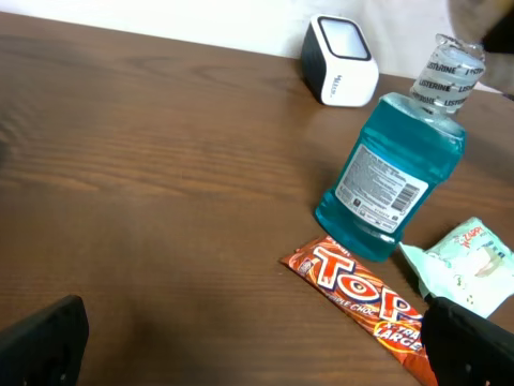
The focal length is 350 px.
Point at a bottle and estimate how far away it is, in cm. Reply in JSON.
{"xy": [408, 149], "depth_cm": 24.1}
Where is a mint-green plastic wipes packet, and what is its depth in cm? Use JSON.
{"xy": [470, 269], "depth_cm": 29.1}
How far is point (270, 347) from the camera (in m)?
0.233
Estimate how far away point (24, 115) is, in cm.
34.4
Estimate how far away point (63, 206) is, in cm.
27.7
